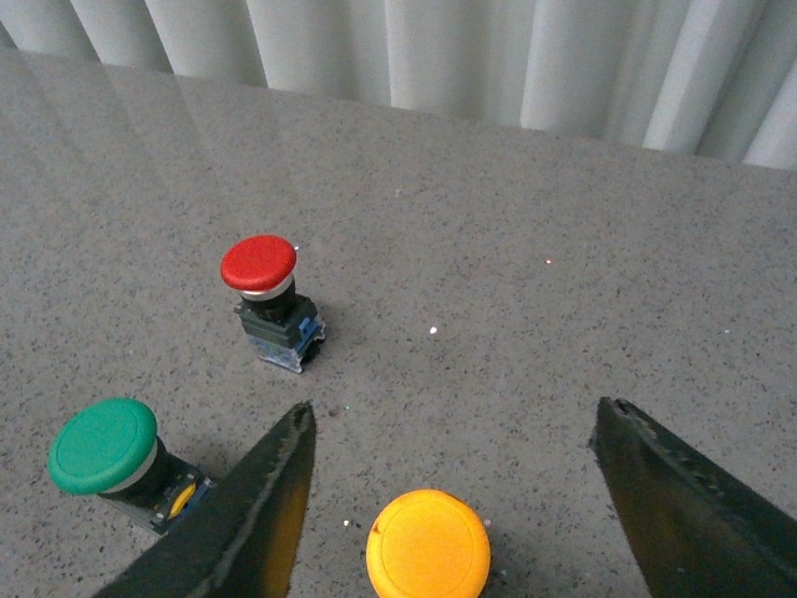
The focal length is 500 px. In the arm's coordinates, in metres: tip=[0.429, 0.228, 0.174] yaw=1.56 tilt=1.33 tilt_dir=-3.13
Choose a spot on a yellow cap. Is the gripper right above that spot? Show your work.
Yellow cap: pixel (430, 546)
Going straight down, the gripper lands at: (444, 546)
Gap right in the image: about -0.004 m
Gap up in the image: about 0.000 m
Image right, in the arm's axes = (cos(yaw), sin(yaw)) = (cos(1.56), sin(1.56)) = (0.011, 1.000)
Image up, in the arm's axes = (-sin(yaw), cos(yaw)) = (-1.000, 0.011)
Move = gap right * image right + gap up * image up = -0.004 * (0.011, 1.000) + 0.000 * (-1.000, 0.011) = (0.000, -0.004) m
Goal = tip + move = (0.429, 0.228) + (0.000, -0.004) = (0.429, 0.224) m
Length of the move = sqrt(0.000^2 + (-0.004)^2) = 0.004 m
Lined up (within 0.02 m)? 0.004 < 0.02, so yes
